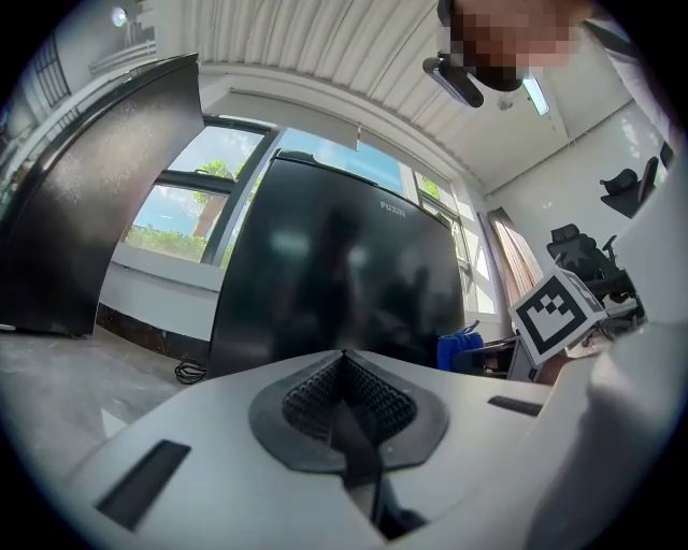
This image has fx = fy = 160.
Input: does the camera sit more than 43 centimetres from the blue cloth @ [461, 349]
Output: no
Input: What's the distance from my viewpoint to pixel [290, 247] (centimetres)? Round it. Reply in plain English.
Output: Pixel [290, 247] sits about 18 centimetres away.
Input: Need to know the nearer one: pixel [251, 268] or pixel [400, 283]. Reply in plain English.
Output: pixel [251, 268]
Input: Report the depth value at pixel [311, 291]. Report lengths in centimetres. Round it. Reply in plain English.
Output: It's about 18 centimetres away.
